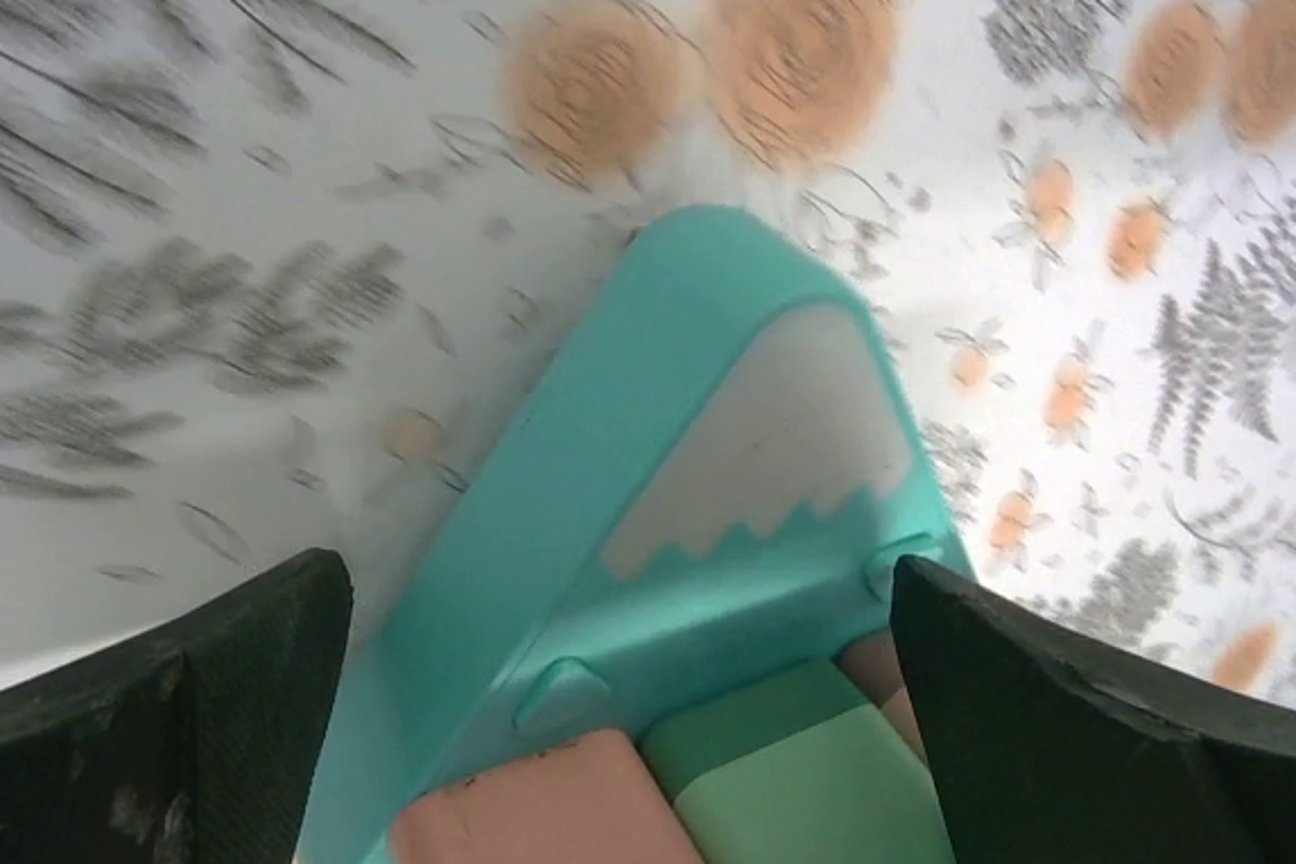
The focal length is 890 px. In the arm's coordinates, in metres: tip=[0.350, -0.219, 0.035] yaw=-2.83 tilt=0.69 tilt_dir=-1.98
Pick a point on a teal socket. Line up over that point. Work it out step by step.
Teal socket: at (507, 571)
Where the gripper would land: (616, 570)
Error right in the picture ≈ -0.022 m
Error up in the picture ≈ 0.008 m
Picture right, in the arm's axes = (cos(yaw), sin(yaw)) = (cos(-2.83), sin(-2.83)) = (-0.952, -0.307)
Picture up, in the arm's axes = (-sin(yaw), cos(yaw)) = (0.307, -0.952)
Move = error right * picture right + error up * picture up = -0.022 * (-0.952, -0.307) + 0.008 * (0.307, -0.952) = (0.023, -0.001) m
Target = tip + move = (0.350, -0.219) + (0.023, -0.001) = (0.373, -0.220) m
Length of the move = sqrt(0.023^2 + (-0.001)^2) = 0.023 m
Lined up already (within 0.02 m)? 0.023 >= 0.02, so no
